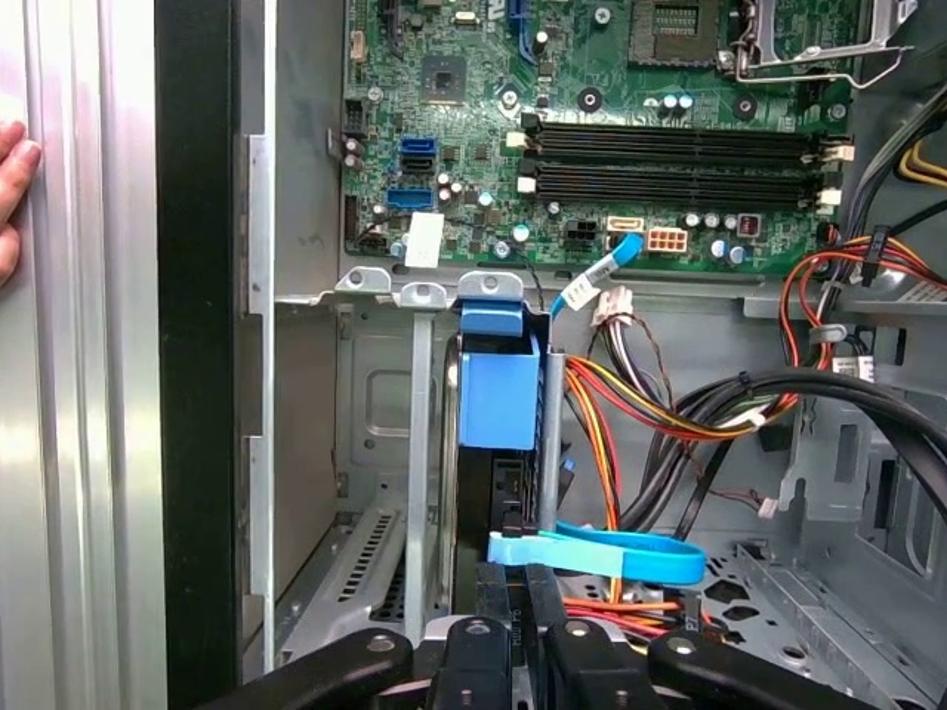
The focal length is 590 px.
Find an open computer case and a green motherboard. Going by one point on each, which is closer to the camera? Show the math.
Open computer case: at (200, 369), depth ~ 14.5 cm
Green motherboard: at (594, 135), depth ~ 28.1 cm
Compare the depths: 14.5 < 28.1
Answer: open computer case
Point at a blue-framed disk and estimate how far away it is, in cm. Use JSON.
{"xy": [499, 391], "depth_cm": 16.0}
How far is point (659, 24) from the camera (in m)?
0.28
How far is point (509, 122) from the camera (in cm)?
28.7
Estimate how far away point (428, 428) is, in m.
0.17
